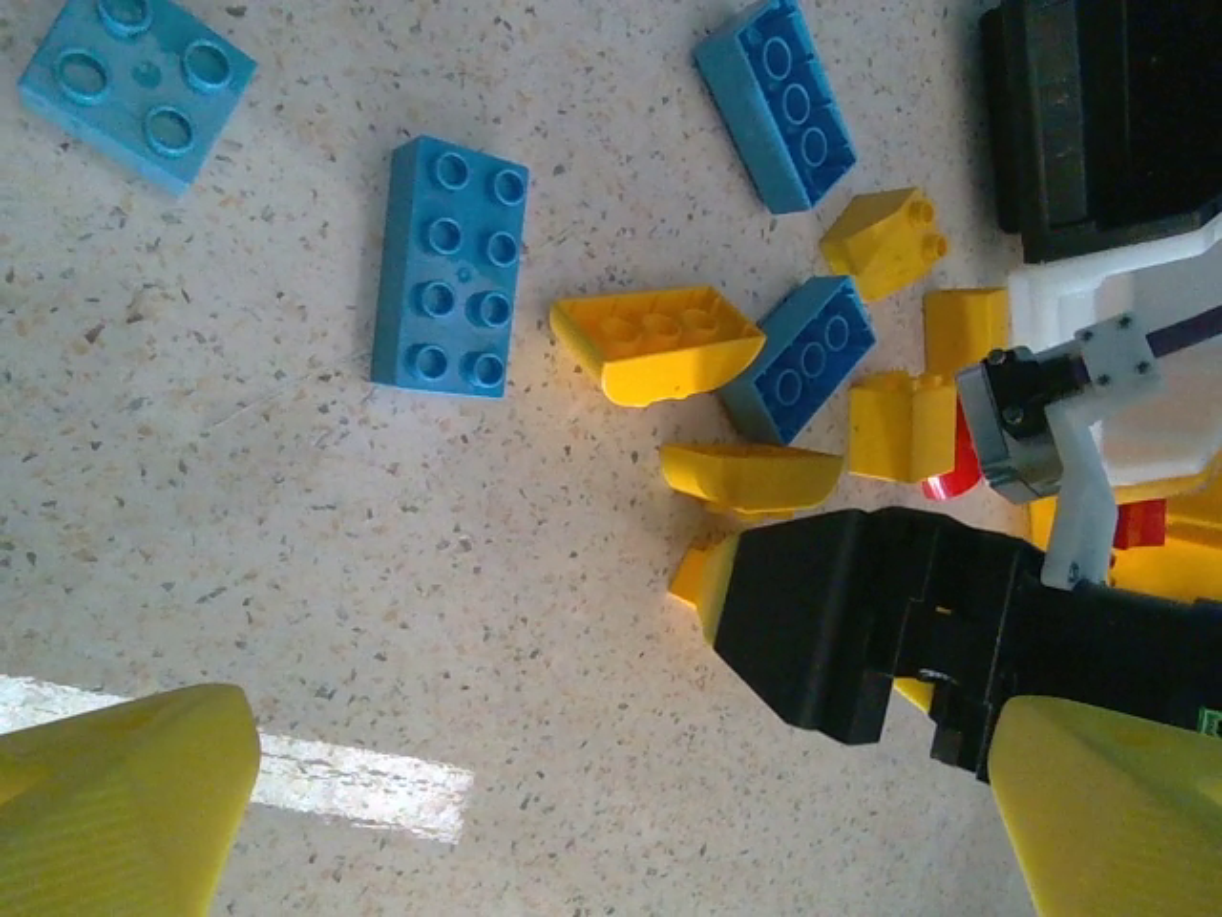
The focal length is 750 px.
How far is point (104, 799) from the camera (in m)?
0.07
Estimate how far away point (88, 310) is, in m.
0.17
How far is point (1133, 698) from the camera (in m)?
0.18
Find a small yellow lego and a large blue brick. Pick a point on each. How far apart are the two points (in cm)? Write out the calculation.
Small yellow lego: at (663, 344), depth ~ 22.8 cm
Large blue brick: at (760, 67), depth ~ 24.0 cm
Offset across the image ~ 9.8 cm
Depth offset = 24.0 - 22.8 = 1.2 cm
Distance = sqrt(offset across the image**2 + depth offset**2) = sqrt(9.8**2 + 1.2**2) = 9.9 cm
